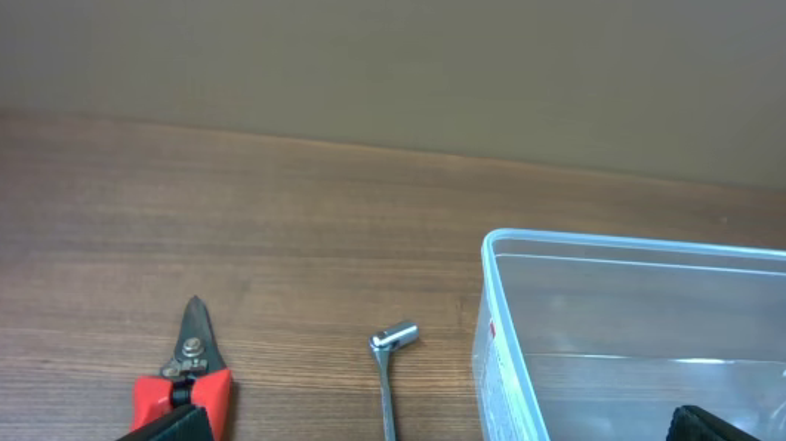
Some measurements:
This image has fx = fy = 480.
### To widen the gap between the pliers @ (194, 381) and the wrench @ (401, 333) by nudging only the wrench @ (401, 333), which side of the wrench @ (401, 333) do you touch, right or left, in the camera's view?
left

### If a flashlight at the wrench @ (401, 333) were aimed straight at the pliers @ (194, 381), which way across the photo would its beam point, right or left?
left

